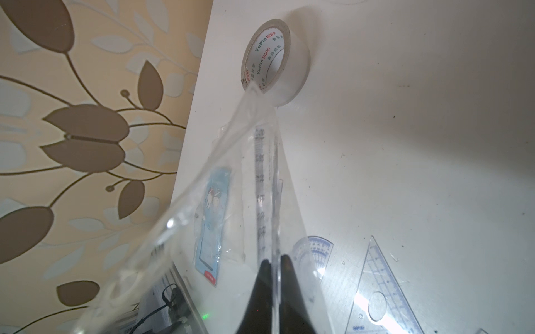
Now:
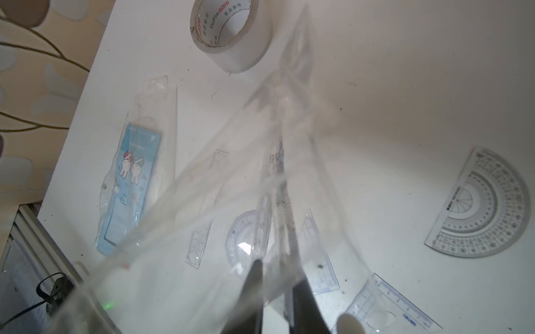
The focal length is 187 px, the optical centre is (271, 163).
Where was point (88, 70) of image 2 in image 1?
[185, 128]
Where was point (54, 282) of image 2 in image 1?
[171, 290]
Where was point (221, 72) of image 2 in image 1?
[270, 108]
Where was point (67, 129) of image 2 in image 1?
[175, 173]
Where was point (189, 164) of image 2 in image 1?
[252, 193]
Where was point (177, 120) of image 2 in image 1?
[240, 156]
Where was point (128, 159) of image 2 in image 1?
[210, 193]
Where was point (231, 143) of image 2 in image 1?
[285, 170]
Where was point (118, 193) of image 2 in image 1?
[205, 221]
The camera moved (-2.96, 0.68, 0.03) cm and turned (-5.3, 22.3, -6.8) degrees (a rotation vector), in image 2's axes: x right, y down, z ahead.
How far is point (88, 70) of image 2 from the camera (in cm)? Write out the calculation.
Same point in image 1: (185, 128)
Lens distortion: small, but non-square pixels can throw off triangulation
Estimated depth ≈ 42.9 cm
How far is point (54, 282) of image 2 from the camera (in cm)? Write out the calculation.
Same point in image 1: (171, 290)
Lens distortion: small, but non-square pixels can throw off triangulation
Estimated depth ≈ 35.9 cm
